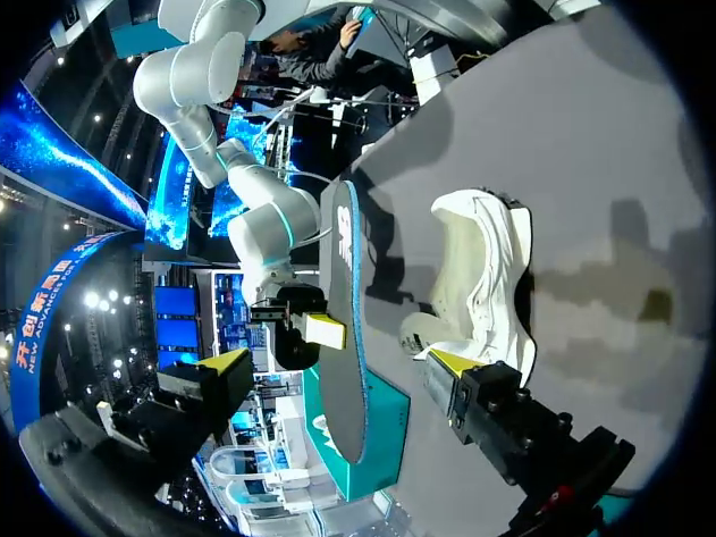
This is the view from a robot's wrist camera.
**Question:** I'd like the distance from the camera to the spot at pixel (404, 143). Round it.
**Answer:** 47 centimeters

**Question:** The insole at (346, 387) — depth? Round it.
**Answer:** 18 centimeters

**Question:** Which object lies further away from the lens, the spot at pixel (207, 343) or the shoe at (482, 280)?
**Answer:** The spot at pixel (207, 343)

